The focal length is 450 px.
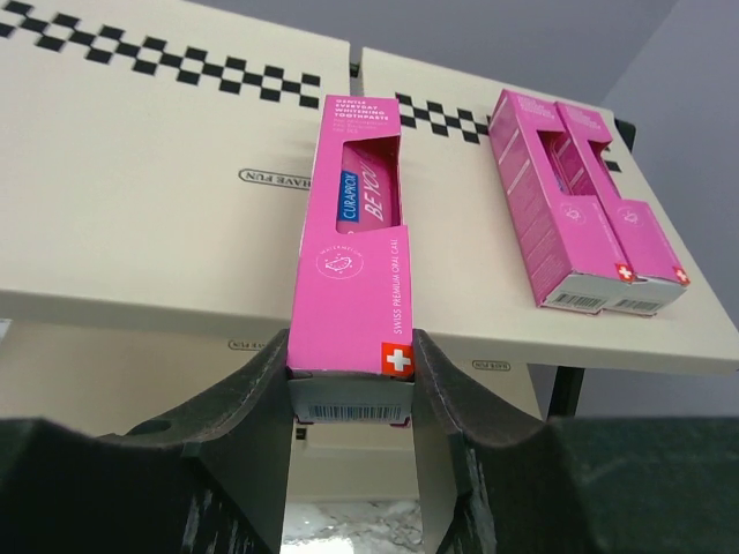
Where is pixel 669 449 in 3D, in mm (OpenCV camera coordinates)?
(21, 12, 32)

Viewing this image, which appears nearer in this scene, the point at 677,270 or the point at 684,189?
the point at 677,270

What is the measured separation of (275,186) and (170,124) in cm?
6.9

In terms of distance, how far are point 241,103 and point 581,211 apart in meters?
0.205

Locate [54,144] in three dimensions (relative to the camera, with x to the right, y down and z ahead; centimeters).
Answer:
(-15.1, -6.4, 21.3)

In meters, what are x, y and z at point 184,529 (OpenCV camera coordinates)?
(-0.025, 0.033, 0.059)

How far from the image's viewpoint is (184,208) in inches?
8.42

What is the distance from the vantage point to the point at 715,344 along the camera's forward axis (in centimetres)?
26.0

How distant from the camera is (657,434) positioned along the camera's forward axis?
3.3cm

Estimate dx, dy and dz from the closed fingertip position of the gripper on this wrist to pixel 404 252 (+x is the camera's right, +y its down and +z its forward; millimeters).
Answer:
(17, -29, 7)

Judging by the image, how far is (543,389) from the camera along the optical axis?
19.32 inches

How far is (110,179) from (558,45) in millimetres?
438

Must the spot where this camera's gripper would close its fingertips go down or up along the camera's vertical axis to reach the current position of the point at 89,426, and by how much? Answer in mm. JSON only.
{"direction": "down", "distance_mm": 88}

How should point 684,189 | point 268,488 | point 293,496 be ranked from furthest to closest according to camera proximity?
point 293,496, point 684,189, point 268,488

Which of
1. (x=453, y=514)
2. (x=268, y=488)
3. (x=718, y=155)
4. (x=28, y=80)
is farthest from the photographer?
(x=718, y=155)

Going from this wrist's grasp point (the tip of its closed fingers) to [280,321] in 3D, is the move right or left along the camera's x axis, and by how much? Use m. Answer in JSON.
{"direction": "left", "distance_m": 0.033}

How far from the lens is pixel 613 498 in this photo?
30 millimetres

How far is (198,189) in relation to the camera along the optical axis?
0.731ft

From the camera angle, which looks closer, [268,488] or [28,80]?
[268,488]

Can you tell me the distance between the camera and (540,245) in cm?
24.2

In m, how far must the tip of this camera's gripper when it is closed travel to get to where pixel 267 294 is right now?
0.065

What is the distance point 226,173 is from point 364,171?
3.33 inches

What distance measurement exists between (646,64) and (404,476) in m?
0.540

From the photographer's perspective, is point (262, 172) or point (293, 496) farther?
point (293, 496)

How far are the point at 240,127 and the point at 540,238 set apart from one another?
179mm

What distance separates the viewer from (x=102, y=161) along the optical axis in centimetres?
21.6

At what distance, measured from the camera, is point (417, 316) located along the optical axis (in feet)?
0.700
